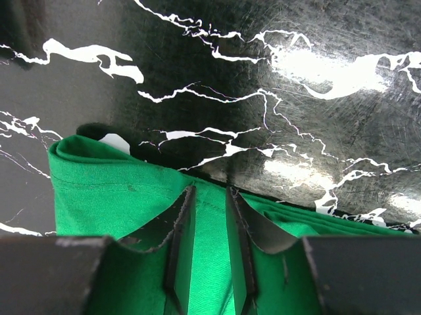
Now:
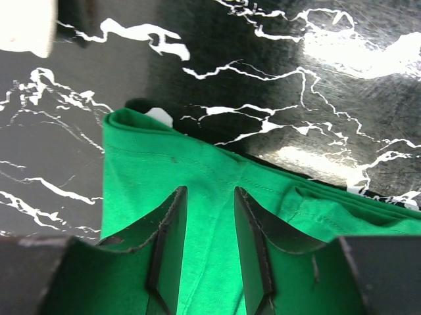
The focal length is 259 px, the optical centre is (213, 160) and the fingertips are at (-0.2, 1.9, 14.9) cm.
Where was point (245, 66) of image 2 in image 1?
[204, 88]
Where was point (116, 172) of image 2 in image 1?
[67, 206]
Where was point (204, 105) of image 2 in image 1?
[163, 130]
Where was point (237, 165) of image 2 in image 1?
[202, 189]
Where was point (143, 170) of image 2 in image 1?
[97, 202]
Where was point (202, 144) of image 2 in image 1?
[164, 169]
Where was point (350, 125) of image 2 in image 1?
[314, 145]
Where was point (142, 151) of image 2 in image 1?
[94, 182]
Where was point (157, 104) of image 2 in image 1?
[112, 129]
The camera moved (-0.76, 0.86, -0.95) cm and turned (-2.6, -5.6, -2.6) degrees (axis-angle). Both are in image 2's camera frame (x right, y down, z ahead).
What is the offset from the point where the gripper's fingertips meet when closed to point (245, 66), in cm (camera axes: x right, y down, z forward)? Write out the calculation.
Match in image 1: (204, 88)
Lens distortion: small
Without the rotation = (204, 88) rotated by (2.6, 5.6, 2.6) degrees = (233, 75)
Parallax in x = 233 − 245 = -12 px
Pixels from centre = 233 − 213 = 20 px
Depth = (focal length × move right − pixels from centre × move ahead) / parallax = (259 × (-0.76) − 20 × (-0.95)) / (-12) = (-196.84 − (-19)) / (-12) = -177.84 / (-12) = 14.8 cm
Right of the camera = (x − centre x) × depth / focal length = (245 − 213) × 14.8 / 259 = 1.8 cm
Down from the camera = (y − centre y) × depth / focal length = (66 − 160) × 14.8 / 259 = -5.4 cm
From the fingertips = (right, down, depth) − fingertips = (1.8, -5.4, 14.8) − (-0.2, 1.9, 14.9) = (2.0, -7.3, -0.1) cm
If I closed now, would that point be between the fingertips? no
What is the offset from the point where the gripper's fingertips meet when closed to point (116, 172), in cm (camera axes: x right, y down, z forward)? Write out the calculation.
Match in image 1: (67, 206)
Lens distortion: small, but there's too little parallax to triangulate reliably
Estimated depth ≈ 17.1 cm
Right of the camera = (x − centre x) × depth / focal length = (116 − 213) × 17.1 / 259 = -6.4 cm
Down from the camera = (y − centre y) × depth / focal length = (172 − 160) × 17.1 / 259 = 0.8 cm
From the fingertips = (right, down, depth) − fingertips = (-6.4, 0.8, 17.1) − (-0.2, 1.9, 14.9) = (-6.2, -1.1, 2.2) cm
If I closed now, would that point be between the fingertips? no
